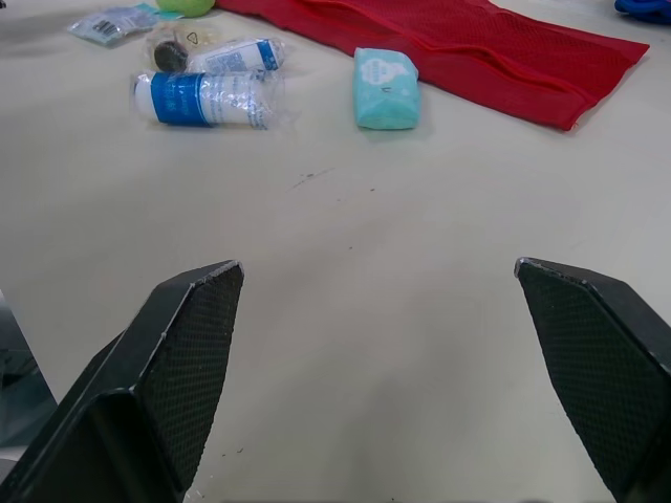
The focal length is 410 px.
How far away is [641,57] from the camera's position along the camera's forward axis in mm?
345

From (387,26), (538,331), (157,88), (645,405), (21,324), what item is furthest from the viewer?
(387,26)

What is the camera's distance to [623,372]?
6.4cm

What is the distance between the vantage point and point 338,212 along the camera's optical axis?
0.22 metres

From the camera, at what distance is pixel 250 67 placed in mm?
303

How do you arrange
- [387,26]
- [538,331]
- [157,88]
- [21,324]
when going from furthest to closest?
1. [387,26]
2. [157,88]
3. [21,324]
4. [538,331]

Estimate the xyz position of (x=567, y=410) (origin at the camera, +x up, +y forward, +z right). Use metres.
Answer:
(-0.032, 0.082, 0.046)

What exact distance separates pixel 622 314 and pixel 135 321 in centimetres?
7.9

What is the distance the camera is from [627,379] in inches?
2.49

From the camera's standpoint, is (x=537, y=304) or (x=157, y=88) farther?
(x=157, y=88)

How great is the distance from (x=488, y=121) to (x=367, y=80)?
90mm

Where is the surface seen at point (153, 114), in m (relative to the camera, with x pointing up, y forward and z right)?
(0.092, 0.275, -0.125)

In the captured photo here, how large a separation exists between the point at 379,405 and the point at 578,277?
3.19 inches

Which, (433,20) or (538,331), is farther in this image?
(433,20)

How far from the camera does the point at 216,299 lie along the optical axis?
0.275ft

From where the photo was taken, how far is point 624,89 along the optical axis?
1.063 feet

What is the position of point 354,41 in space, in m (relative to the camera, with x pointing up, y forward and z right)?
(0.188, 0.367, 0.015)

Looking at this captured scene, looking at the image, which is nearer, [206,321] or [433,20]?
[206,321]

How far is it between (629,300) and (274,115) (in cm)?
25.7

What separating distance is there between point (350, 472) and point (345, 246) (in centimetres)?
10.2

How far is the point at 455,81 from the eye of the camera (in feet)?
1.04

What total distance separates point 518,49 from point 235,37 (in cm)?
25.6

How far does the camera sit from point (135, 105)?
274 mm
